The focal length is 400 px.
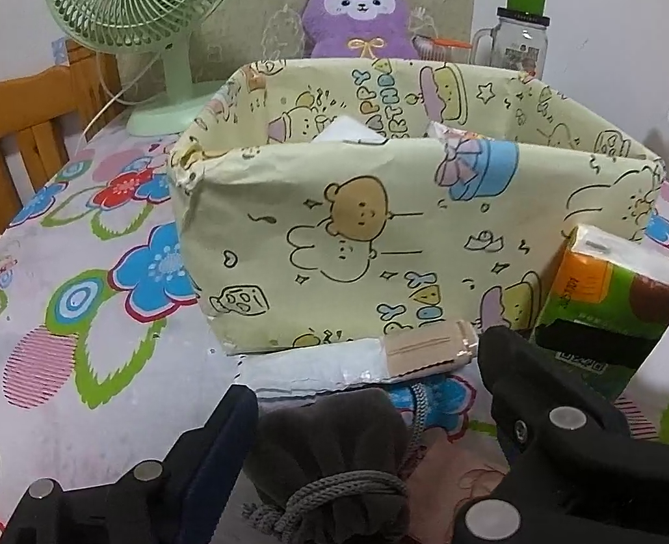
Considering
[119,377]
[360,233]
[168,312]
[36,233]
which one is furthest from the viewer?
[36,233]

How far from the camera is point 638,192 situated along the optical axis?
12.6 cm

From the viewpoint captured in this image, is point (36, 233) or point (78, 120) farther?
point (78, 120)

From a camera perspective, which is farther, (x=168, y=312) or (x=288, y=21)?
(x=288, y=21)

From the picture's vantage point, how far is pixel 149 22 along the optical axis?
0.318 metres

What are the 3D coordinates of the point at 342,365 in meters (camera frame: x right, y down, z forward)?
(0.003, 0.035, 0.146)

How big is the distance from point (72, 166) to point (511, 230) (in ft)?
1.507

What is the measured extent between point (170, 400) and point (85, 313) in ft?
0.304

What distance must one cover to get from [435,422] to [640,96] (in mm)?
828

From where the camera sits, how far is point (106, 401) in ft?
0.531

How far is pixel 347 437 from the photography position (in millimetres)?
114

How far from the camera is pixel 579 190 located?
0.125m

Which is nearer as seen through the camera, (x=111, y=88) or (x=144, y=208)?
(x=144, y=208)

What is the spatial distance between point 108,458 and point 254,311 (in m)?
0.094

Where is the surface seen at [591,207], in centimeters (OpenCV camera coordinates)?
(9.8, -2.6, 13.1)

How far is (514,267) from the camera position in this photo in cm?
14.9

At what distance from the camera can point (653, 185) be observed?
0.407 feet

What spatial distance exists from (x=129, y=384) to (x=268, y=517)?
0.108 metres

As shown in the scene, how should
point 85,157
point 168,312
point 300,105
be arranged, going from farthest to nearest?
point 85,157, point 300,105, point 168,312

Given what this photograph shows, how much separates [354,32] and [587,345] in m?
0.440

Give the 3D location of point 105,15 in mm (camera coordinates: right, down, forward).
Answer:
(-237, -257, 293)

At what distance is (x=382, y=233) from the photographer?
13.1 centimetres

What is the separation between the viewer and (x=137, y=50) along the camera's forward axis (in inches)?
13.65
